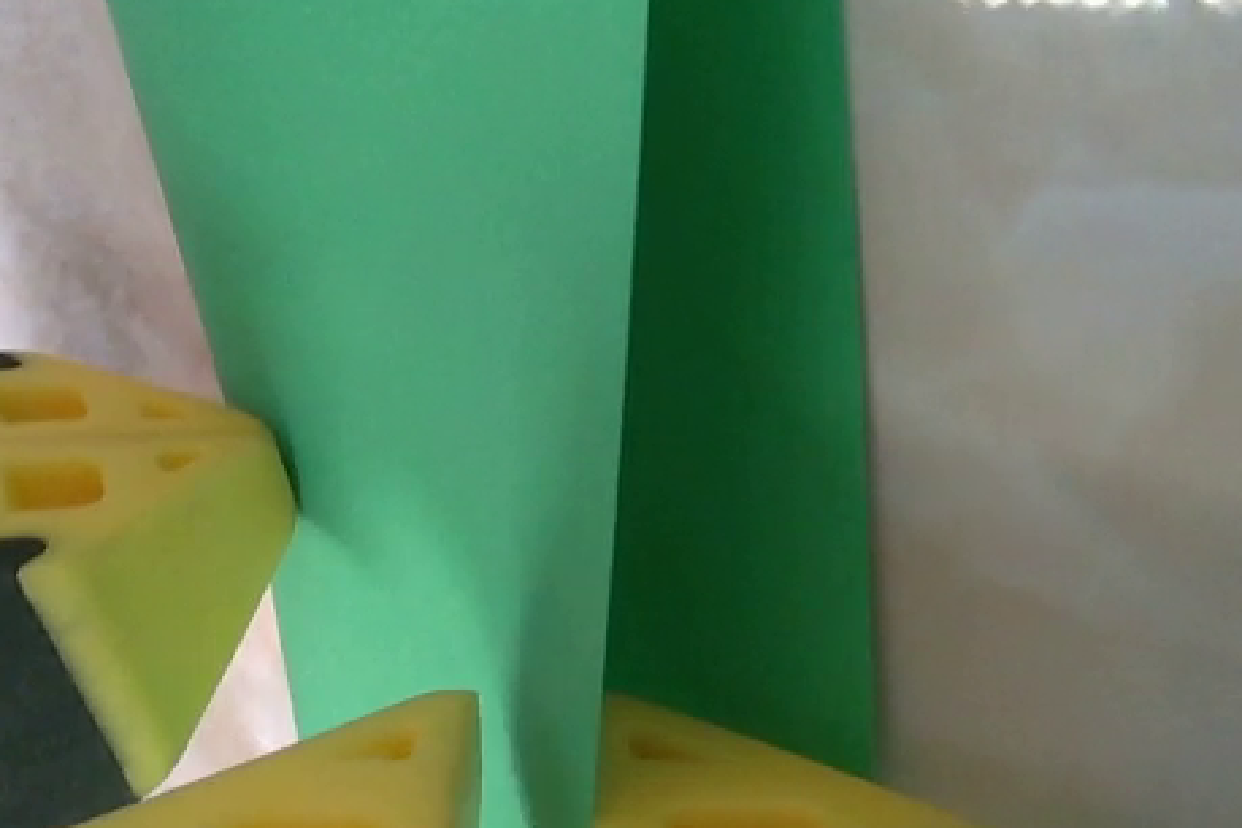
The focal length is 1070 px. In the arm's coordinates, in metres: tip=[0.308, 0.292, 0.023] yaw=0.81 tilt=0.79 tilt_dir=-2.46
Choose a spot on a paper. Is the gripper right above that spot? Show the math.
Paper: at (442, 166)
Spot straight below the gripper: (536, 734)
Offset right in the image ≈ -0.013 m
Offset up in the image ≈ 0.048 m
Image right, in the arm's axes = (cos(yaw), sin(yaw)) = (cos(0.81), sin(0.81)) = (0.689, 0.724)
Image up, in the arm's axes = (-sin(yaw), cos(yaw)) = (-0.724, 0.689)
Move = offset right × image right + offset up × image up = -0.013 × (0.689, 0.724) + 0.048 × (-0.724, 0.689) = (-0.044, 0.024) m
New position = tip + move = (0.308, 0.292) + (-0.044, 0.024) = (0.264, 0.316) m
Distance to move = √((-0.044)² + 0.024²) = 0.050 m
Lined up (within 0.02 m)? 0.050 ≥ 0.02, so no
